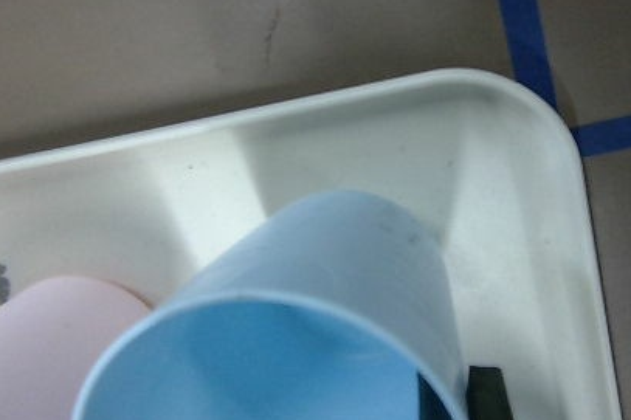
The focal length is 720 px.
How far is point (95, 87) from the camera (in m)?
0.212
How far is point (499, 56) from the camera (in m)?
0.199
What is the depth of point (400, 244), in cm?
17.7
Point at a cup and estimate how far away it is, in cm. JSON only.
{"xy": [281, 363], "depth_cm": 19.0}
